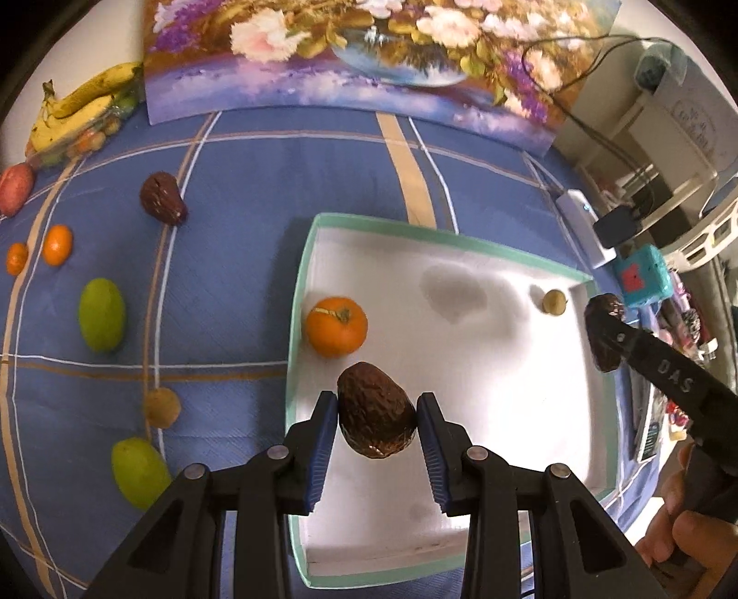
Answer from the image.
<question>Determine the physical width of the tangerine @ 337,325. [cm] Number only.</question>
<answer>3.6</answer>
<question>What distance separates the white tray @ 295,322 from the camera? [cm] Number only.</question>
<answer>15.1</answer>
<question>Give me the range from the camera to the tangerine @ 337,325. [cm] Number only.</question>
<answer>15.2</answer>
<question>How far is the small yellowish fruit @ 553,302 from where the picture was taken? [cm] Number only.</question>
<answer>22.2</answer>
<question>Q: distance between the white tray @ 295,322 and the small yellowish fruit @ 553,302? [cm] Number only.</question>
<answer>22.0</answer>
